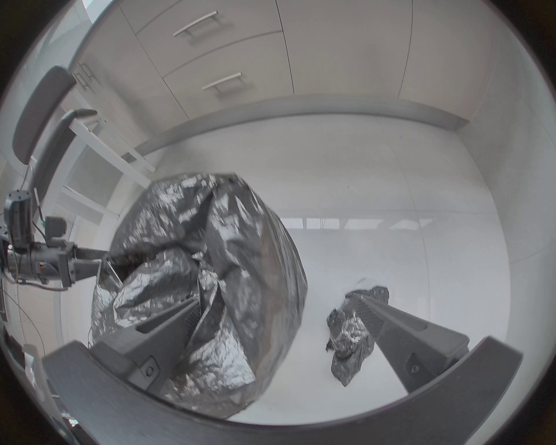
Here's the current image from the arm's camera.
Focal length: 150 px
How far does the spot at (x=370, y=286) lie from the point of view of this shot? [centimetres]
27.4 cm

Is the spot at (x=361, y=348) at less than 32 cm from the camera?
yes

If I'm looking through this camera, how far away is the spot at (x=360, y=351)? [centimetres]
16.8 cm

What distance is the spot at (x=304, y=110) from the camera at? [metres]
0.525 m

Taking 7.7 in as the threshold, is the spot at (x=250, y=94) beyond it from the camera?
yes

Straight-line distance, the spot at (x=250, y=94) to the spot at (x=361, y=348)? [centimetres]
74.6 cm

